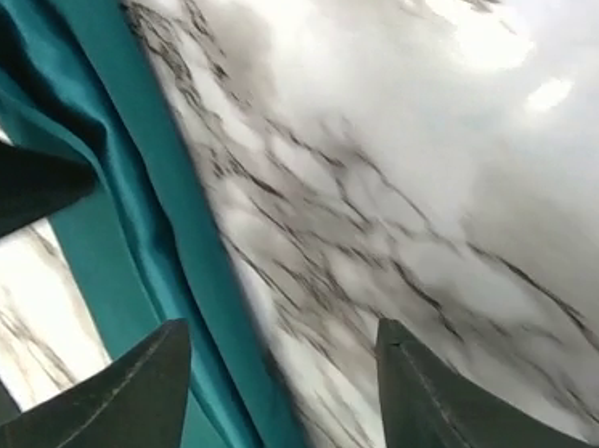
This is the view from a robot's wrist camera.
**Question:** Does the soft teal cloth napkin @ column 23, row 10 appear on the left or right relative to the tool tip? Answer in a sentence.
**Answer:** To bring the tool in line with the soft teal cloth napkin, nudge it left.

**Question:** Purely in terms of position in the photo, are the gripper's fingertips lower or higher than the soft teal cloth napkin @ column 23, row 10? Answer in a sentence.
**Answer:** In the photo, the gripper's fingertips appear lower than the soft teal cloth napkin @ column 23, row 10.

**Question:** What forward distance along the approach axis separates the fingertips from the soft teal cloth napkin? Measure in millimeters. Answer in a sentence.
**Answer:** The axial distance from the jaws to the soft teal cloth napkin is 88 mm.

